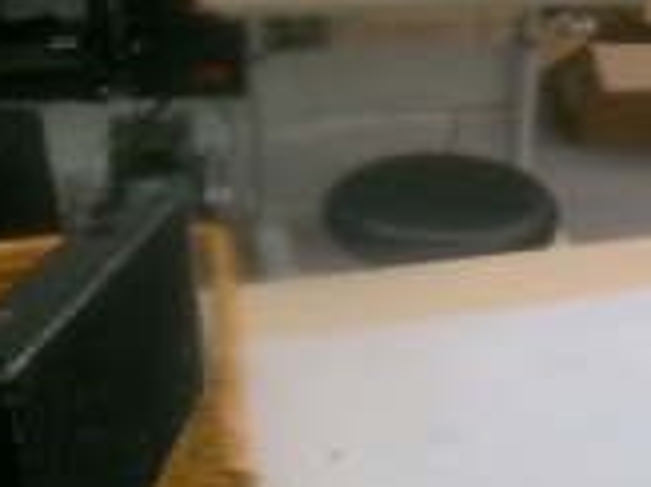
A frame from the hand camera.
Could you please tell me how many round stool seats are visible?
Just one

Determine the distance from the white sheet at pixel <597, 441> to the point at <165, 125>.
1.39 m

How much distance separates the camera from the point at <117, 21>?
2.74 m

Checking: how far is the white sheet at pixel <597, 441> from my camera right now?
0.36 m

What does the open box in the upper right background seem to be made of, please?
Brown cardboard

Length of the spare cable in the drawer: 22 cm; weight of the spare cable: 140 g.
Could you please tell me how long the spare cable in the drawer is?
The spare cable in the drawer is 22 cm long.

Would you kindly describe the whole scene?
The slightly blurry view shows a pale tabletop with a white surface on it, and a woven basket holding a dark, boxy object on the left. Behind the table are a round black seat, a brown box and some dark equipment against a light wall.

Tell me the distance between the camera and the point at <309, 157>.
2.12 m

